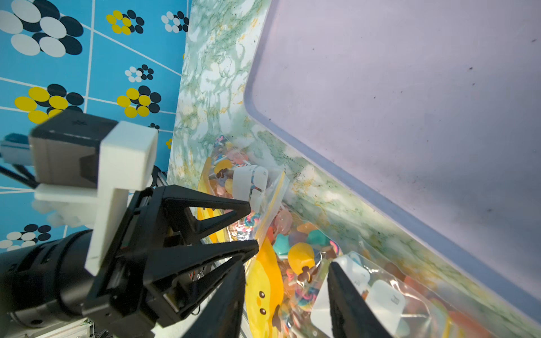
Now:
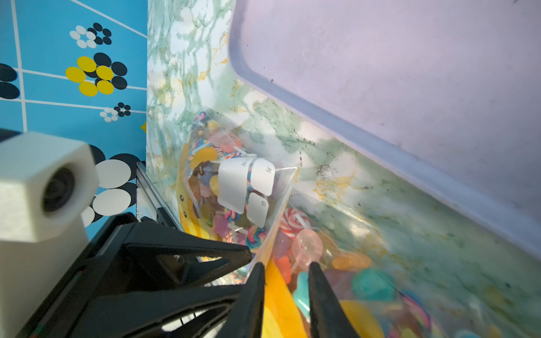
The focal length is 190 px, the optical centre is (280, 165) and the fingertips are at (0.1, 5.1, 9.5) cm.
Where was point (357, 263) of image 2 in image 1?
[309, 227]
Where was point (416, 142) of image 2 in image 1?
[341, 159]
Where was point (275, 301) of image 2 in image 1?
[262, 252]
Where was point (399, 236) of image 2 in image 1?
[334, 213]
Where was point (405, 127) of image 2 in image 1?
[336, 151]
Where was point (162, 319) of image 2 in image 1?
[202, 262]
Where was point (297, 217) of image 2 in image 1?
[281, 205]
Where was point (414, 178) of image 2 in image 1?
[339, 179]
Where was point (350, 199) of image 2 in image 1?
[311, 193]
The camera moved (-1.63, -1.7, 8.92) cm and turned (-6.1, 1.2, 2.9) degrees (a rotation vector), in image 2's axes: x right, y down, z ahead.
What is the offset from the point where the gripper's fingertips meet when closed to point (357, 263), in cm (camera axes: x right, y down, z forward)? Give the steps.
Match in image 1: (309, 227)
Lens distortion: small
Corrected for the turn = (309, 227) rotated by (6.1, -1.2, -2.9) degrees = (307, 204)
Disparity in y = 204 - 263 = -59 px
Pixels from centre = 204 - 165 = 39 px
Depth = (focal length * move down - pixels from centre * move ahead) / disparity = (190 * (-1.7) - 39 * 8.92) / (-59) = (-323 - 347.88) / (-59) = -670.88 / (-59) = 11.4 cm
Right of the camera ~ 4.6 cm
Down from the camera ~ 5.5 cm
Offset = (right, down, depth) - fingertips = (4.6, 5.5, 11.4) - (0.1, 5.1, 9.5) = (4.5, 0.4, 1.9) cm
Between the fingers? no
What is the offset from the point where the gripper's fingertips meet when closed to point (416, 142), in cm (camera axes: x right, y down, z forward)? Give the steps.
Match in image 1: (341, 159)
Lens distortion: small
Corrected for the turn = (341, 159) rotated by (6.1, -1.2, -2.9) degrees = (336, 136)
Disparity in x = 336 - 416 = -80 px
Pixels from centre = 336 - 280 = 56 px
Depth = (focal length * move right - pixels from centre * move ahead) / disparity = (190 * (-1.63) - 56 * 8.92) / (-80) = (-309.7 - 499.52) / (-80) = -809.22 / (-80) = 10.1 cm
Right of the camera = (x - centre x) * depth / focal length = (416 - 280) * 10.1 / 190 = 7.2 cm
Down from the camera = (y - centre y) * depth / focal length = (142 - 165) * 10.1 / 190 = -1.2 cm
Offset = (right, down, depth) - fingertips = (7.2, -1.2, 10.1) - (0.1, 5.1, 9.5) = (7.1, -6.3, 0.6) cm
Between the fingers? no
